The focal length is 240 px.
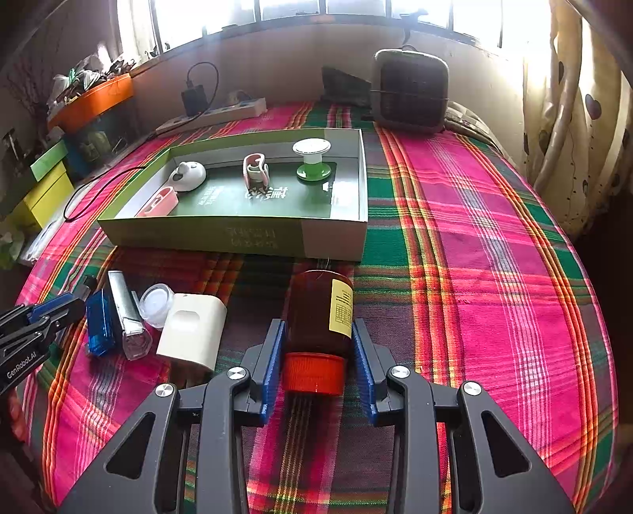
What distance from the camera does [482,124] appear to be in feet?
1.072

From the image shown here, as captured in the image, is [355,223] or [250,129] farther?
[250,129]

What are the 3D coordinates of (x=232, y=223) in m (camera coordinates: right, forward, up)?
(-0.051, 0.144, 0.026)

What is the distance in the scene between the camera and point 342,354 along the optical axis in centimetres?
9.9

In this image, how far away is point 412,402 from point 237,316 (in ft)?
0.355

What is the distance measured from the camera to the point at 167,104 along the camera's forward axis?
452 mm

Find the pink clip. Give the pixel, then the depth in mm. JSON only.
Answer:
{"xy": [256, 169], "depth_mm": 217}

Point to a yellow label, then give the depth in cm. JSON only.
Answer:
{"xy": [341, 312], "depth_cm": 10.6}

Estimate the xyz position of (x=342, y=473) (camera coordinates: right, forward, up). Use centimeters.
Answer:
(1.3, 8.1, -9.5)

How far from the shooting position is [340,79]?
392 millimetres

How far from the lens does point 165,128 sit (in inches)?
15.83

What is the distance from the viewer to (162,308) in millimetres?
124

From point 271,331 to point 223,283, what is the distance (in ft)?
0.219

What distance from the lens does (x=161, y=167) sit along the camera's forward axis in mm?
242

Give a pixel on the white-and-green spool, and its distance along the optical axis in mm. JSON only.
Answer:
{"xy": [311, 159], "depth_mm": 204}

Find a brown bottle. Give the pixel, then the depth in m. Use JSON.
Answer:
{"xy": [319, 312], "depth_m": 0.103}

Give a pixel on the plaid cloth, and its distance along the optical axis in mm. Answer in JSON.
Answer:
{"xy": [494, 276], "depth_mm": 142}

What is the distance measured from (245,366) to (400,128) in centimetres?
37.1

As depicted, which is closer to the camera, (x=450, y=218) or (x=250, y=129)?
(x=450, y=218)

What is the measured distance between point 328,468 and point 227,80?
2.154 feet

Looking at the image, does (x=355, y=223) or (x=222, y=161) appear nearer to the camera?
(x=355, y=223)

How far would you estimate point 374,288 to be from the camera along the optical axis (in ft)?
0.475
